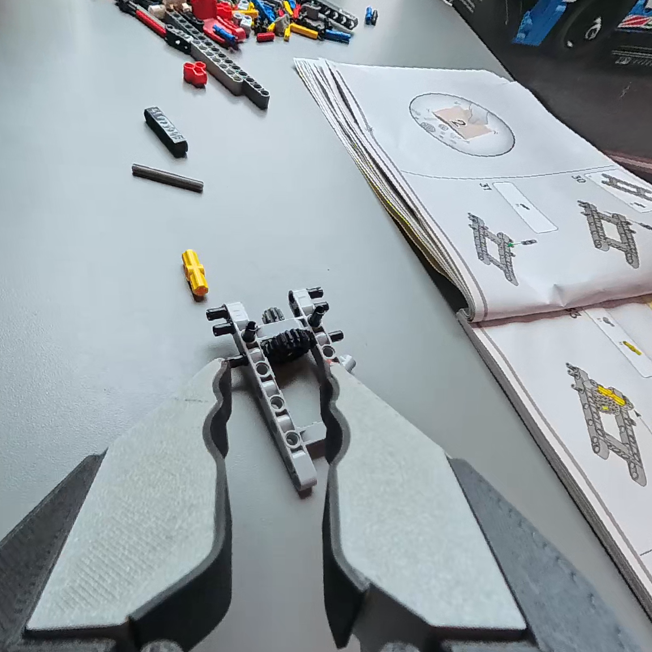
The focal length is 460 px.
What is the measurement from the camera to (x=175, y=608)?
58 millimetres

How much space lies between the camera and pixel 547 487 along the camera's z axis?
0.21 meters

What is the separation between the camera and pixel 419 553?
71 millimetres

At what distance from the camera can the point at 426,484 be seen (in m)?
0.09

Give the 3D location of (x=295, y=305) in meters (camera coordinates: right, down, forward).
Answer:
(-0.016, -0.006, 0.216)

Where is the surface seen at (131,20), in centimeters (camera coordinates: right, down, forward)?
(-14.7, -21.7, 37.1)

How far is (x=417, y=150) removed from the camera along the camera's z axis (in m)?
0.35

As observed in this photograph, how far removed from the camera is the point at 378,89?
40.0 cm

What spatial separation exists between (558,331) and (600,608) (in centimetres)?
22.4

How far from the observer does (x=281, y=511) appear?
0.532 feet

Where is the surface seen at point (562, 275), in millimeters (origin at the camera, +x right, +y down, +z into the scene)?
(132, -23, 286)

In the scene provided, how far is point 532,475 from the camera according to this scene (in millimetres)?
208

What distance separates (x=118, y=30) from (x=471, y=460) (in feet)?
1.23

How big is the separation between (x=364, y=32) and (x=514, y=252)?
283 mm

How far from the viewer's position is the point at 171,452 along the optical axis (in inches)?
3.49
